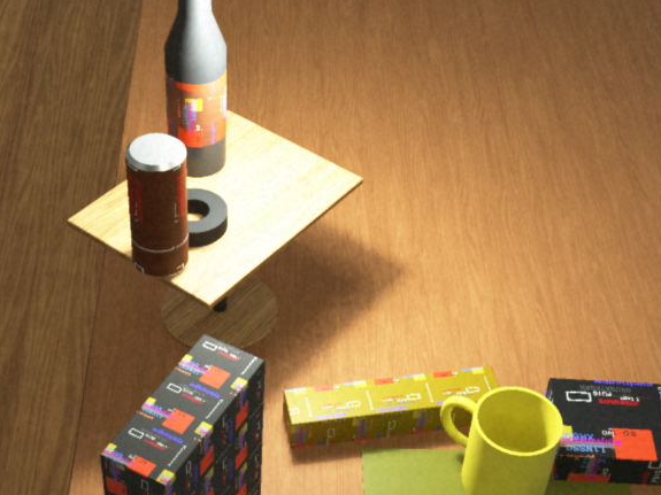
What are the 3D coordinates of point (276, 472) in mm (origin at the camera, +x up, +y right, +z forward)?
(-218, -52, 1204)

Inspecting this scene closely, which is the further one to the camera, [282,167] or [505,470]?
[282,167]

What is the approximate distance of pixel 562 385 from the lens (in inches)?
49.36

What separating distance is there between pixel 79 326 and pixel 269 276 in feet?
4.006

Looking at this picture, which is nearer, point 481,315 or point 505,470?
point 505,470

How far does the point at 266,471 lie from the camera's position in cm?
120.4

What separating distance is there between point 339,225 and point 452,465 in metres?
0.371

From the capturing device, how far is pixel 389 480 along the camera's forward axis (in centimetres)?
120.1

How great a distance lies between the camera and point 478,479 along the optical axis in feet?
3.832

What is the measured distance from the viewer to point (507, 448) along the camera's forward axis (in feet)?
4.048

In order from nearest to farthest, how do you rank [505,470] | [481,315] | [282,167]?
[505,470]
[282,167]
[481,315]

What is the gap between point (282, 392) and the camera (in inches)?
50.42

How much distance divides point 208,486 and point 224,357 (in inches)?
4.24

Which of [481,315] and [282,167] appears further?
[481,315]

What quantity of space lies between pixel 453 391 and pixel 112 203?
389 mm

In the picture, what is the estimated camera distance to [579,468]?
119.9 centimetres

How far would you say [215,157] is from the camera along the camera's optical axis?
1.266 meters

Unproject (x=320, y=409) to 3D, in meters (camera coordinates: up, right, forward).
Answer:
(-0.159, -0.010, 1.216)

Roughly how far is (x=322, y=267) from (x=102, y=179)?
1.567 m

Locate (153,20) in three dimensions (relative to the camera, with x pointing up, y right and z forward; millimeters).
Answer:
(328, -255, 1792)

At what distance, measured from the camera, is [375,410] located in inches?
48.00

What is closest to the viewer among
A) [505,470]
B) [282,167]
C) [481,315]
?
[505,470]

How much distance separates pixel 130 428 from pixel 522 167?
764mm
